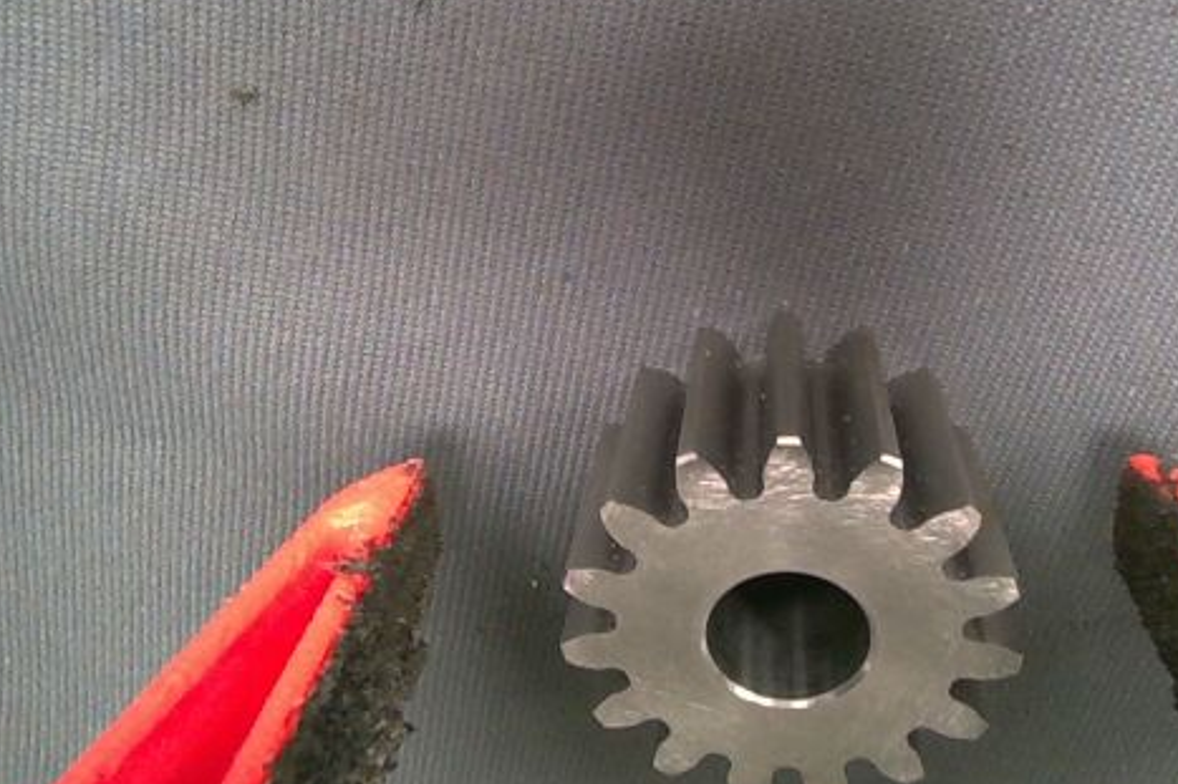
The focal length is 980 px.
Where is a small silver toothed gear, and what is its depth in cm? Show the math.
Location: (828, 525)
Opposite edges: (571, 552), (1012, 566)
Size in the image = sqrt((1012 - 571)^2 + (566 - 552)^2) = 441 px
True size ≈ 3.8 cm
Distance from the camera = focal length * true size / size in the image = 980 * 3.8 / 441 = 8.4 cm
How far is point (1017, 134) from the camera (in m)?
0.093
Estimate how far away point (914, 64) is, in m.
0.091
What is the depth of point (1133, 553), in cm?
9.5
